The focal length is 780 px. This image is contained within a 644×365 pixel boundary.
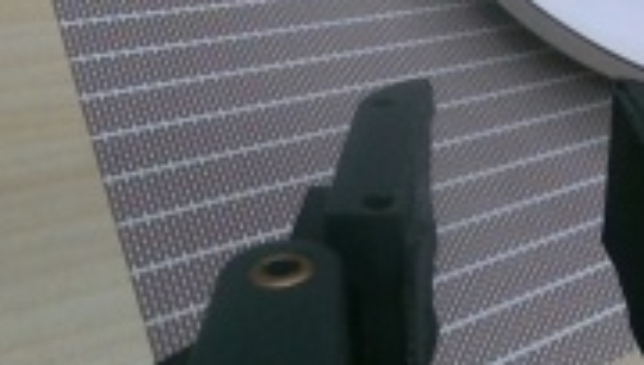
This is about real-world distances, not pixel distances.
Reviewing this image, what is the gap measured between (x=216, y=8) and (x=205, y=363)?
188mm

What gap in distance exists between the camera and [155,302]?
19.0cm

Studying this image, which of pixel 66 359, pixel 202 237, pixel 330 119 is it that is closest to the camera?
pixel 66 359

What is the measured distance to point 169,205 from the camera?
0.663ft

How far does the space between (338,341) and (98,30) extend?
180mm

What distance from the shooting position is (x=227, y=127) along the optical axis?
0.713 ft

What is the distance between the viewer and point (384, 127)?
9.3 cm

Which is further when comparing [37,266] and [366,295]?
[37,266]

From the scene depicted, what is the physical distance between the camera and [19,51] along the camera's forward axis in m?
0.216

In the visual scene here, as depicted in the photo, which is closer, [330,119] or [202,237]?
[202,237]

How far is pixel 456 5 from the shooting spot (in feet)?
0.862

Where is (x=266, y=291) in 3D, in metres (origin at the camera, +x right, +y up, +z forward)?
(-0.005, -0.009, 0.071)

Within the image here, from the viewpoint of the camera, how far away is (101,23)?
0.226 m

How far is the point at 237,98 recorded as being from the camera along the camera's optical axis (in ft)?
0.732

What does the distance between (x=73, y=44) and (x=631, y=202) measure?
0.172 meters

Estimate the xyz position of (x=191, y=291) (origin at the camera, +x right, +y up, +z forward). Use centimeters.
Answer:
(-2.9, -2.5, 19.2)

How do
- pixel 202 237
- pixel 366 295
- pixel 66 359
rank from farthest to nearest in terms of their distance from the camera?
pixel 202 237 → pixel 66 359 → pixel 366 295

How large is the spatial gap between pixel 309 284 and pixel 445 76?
0.602 feet

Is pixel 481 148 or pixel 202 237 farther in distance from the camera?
pixel 481 148

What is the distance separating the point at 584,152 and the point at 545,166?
1.7 cm

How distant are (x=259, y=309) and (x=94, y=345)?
0.124 m

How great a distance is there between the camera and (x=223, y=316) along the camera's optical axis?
6.8cm

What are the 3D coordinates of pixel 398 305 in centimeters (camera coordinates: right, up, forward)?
(0.8, -1.2, 7.8)
